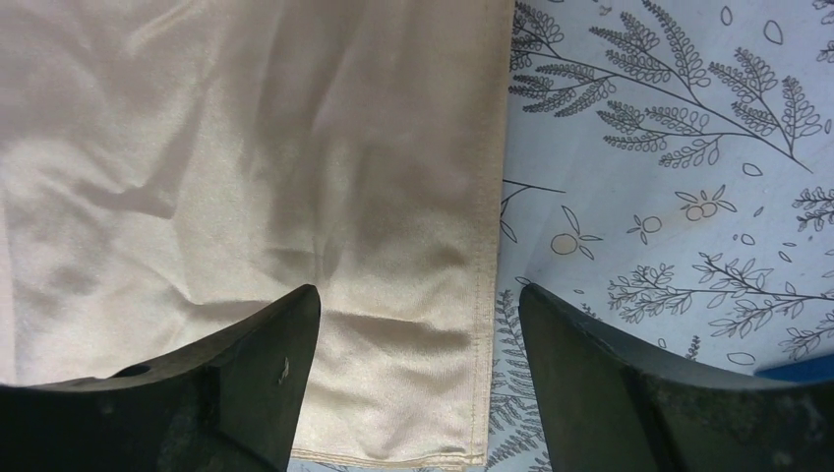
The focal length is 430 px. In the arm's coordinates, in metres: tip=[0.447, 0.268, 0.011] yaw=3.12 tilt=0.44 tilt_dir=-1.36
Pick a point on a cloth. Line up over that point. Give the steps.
Cloth: at (253, 143)
Spot straight below the gripper: (420, 284)
Error right in the image ~ -0.053 m
Error up in the image ~ 0.052 m
Image right, in the arm's axes = (cos(yaw), sin(yaw)) = (cos(3.12), sin(3.12)) = (-1.000, 0.022)
Image up, in the arm's axes = (-sin(yaw), cos(yaw)) = (-0.022, -1.000)
Move = error right * image right + error up * image up = -0.053 * (-1.000, 0.022) + 0.052 * (-0.022, -1.000) = (0.052, -0.053) m
Goal = tip + move = (0.447, 0.268) + (0.052, -0.053) = (0.499, 0.215) m
Length of the move = sqrt(0.052**2 + (-0.053)**2) = 0.074 m
Already lined up (within 0.02 m)? 0.074 >= 0.02, so no
